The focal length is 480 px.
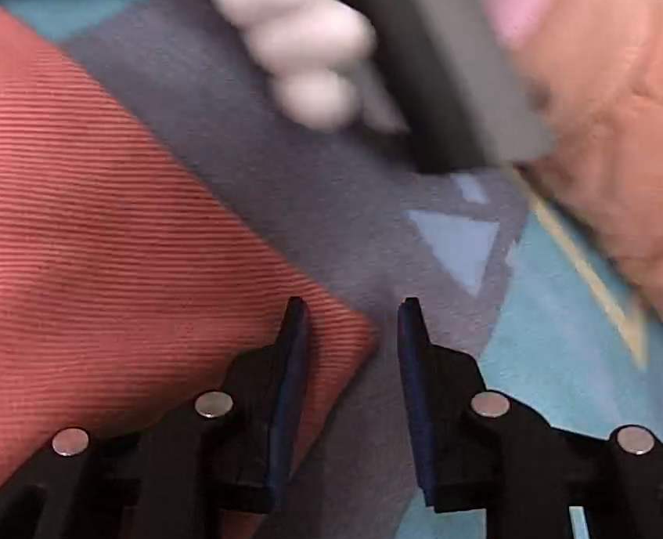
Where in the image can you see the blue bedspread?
(582,365)

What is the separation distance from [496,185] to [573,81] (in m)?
0.062

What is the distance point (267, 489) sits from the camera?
2.87 inches

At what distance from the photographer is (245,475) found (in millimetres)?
74

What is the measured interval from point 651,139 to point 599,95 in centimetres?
2.7

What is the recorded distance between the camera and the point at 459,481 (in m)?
0.070

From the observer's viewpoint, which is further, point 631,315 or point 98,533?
point 631,315

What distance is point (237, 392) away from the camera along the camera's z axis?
3.66 inches

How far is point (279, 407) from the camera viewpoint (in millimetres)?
90

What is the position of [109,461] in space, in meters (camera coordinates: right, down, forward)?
(-0.038, 0.035, 0.073)

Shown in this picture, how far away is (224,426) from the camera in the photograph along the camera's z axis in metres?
0.082

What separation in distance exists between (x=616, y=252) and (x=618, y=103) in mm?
74

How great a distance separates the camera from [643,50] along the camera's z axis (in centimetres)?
12.0

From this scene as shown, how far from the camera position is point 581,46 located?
12.0cm

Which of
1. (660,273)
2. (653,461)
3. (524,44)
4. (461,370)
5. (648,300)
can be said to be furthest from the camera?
(648,300)

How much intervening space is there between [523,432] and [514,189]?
0.444ft

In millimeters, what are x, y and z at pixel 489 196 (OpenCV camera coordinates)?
(61, -27, 179)

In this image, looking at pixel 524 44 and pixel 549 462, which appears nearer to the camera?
pixel 549 462
